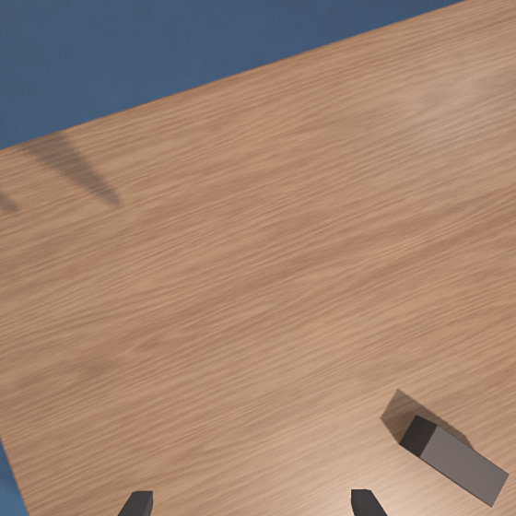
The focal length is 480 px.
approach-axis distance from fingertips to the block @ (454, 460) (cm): 17
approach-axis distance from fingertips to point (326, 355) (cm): 21
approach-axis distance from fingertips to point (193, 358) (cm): 19
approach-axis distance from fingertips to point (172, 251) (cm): 21
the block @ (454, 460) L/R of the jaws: right
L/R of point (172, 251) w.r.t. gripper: left
